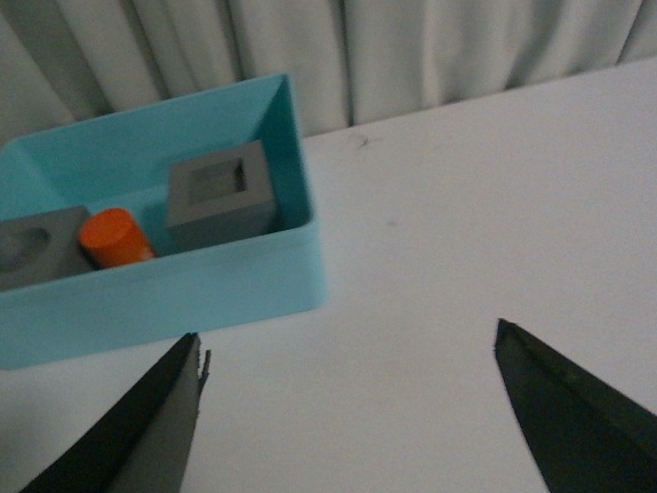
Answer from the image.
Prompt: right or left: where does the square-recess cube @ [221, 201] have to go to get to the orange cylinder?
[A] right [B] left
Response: B

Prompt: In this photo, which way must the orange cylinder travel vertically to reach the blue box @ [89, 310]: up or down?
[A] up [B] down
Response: B

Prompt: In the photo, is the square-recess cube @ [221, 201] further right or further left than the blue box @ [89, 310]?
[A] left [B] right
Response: B

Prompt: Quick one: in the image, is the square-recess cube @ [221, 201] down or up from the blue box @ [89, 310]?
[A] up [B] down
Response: A

